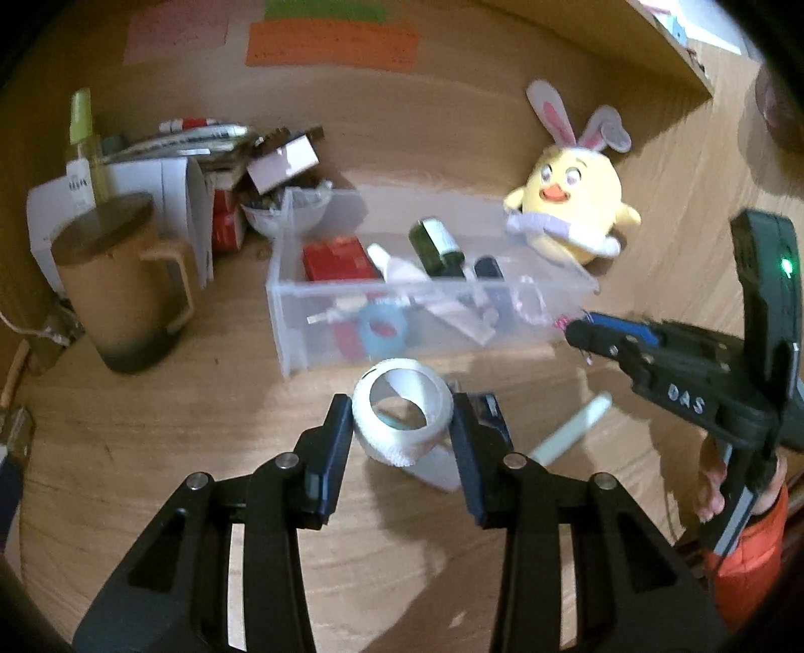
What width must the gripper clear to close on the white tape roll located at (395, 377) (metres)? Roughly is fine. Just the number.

0.04

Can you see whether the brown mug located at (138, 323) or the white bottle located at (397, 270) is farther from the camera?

white bottle

